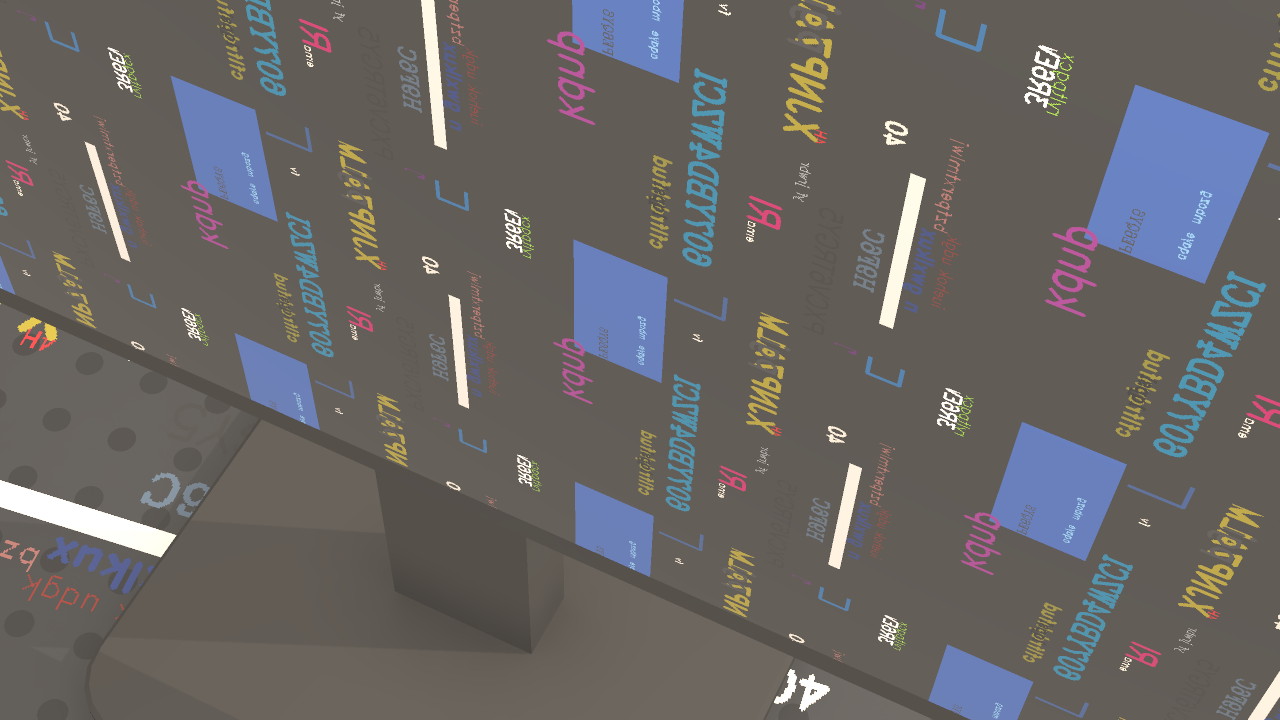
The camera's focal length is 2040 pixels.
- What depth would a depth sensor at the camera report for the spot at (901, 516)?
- 51.2 centimeters.
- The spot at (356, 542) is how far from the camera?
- 73.7 centimeters.
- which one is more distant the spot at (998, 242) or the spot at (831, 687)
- The spot at (831, 687).
